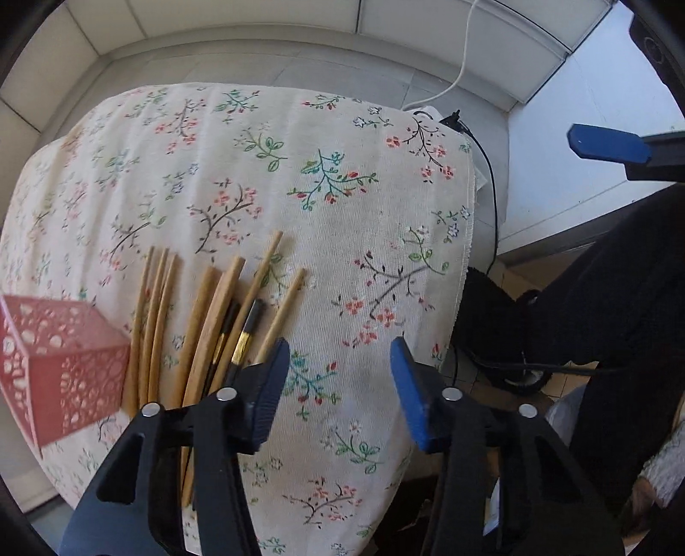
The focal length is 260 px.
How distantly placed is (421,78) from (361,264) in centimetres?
62.2

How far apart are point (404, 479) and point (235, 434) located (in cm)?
48.4

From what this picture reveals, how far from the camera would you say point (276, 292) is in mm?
156

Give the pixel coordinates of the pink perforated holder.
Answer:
(59, 364)

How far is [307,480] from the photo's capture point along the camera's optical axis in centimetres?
14.0

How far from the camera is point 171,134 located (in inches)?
6.42

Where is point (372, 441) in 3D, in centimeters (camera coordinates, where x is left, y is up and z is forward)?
(-1.9, -10.2, 14.4)

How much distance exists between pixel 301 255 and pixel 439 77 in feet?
2.15

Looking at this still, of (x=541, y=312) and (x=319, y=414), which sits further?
(x=541, y=312)

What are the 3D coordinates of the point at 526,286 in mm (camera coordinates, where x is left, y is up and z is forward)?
(-371, -14, 440)

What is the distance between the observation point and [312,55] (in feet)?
1.59

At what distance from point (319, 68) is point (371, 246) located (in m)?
0.58

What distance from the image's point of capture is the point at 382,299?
6.15 inches

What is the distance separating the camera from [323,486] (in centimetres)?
14.0

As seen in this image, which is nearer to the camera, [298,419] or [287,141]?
[298,419]

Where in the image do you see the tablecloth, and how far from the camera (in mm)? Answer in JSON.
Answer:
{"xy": [342, 180], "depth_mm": 164}

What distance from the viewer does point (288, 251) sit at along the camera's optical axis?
0.16 metres

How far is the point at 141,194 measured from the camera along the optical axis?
0.510 ft

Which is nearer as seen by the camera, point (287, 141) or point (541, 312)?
point (287, 141)

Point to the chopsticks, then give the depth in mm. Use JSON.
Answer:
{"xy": [213, 324], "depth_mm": 143}
